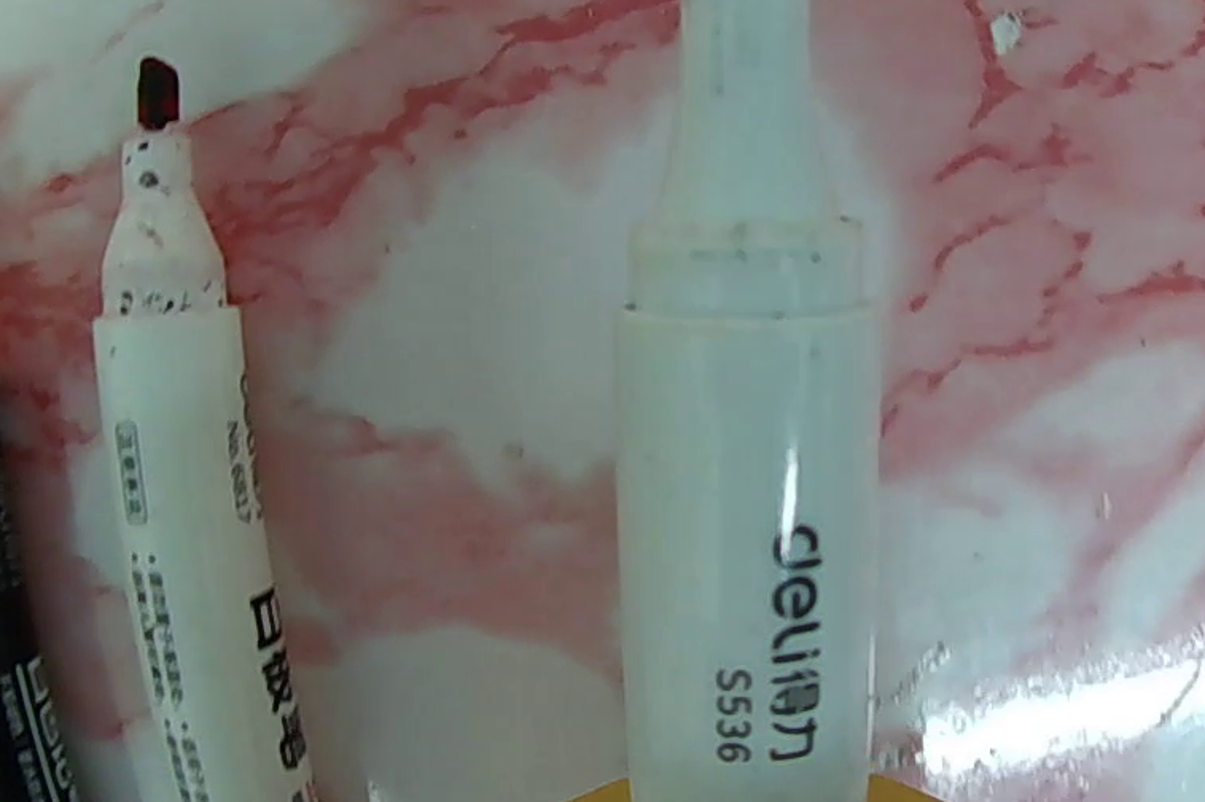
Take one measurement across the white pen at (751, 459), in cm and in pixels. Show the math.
True size ≈ 1.4 cm
Endpoints: (618, 459), (876, 459)
Size in the image = 876 - 618 = 258 px
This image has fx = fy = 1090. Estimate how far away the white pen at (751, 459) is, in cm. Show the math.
Depth = focal length * true size / size in the image = 1090 * 1.4 / 258 = 5.9 cm
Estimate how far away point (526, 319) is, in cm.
10.4
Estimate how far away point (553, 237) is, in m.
0.10
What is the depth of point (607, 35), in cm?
10.5
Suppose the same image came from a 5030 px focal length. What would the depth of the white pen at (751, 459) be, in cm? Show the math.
Depth = focal length * true size / size in the image = 5030 * 1.4 / 258 = 27.3 cm
